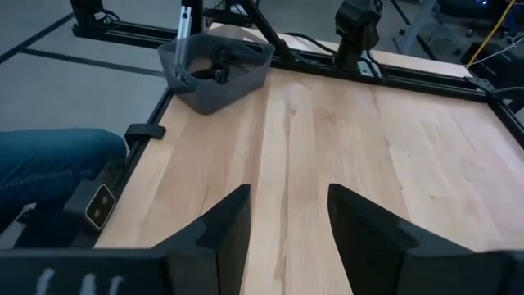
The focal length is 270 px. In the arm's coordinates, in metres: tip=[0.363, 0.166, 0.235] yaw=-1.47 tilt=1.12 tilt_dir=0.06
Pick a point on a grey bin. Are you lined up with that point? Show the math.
Grey bin: at (214, 82)
Going straight down, the gripper lands: below the picture
Gap right in the picture ≈ -0.078 m
Gap up in the picture ≈ 0.320 m
Picture right, in the arm's axes = (cos(yaw), sin(yaw)) = (cos(-1.47), sin(-1.47)) = (0.101, -0.995)
Picture up, in the arm's axes = (-sin(yaw), cos(yaw)) = (0.995, 0.101)
Move = gap right × picture right + gap up × picture up = -0.078 × (0.101, -0.995) + 0.320 × (0.995, 0.101) = (0.311, 0.110) m
Goal = tip + move = (0.363, 0.166) + (0.311, 0.110) = (0.674, 0.276) m
Length of the move = √(0.311² + 0.110²) = 0.330 m
Lined up (within 0.02 m)? 0.330 ≥ 0.02, so no
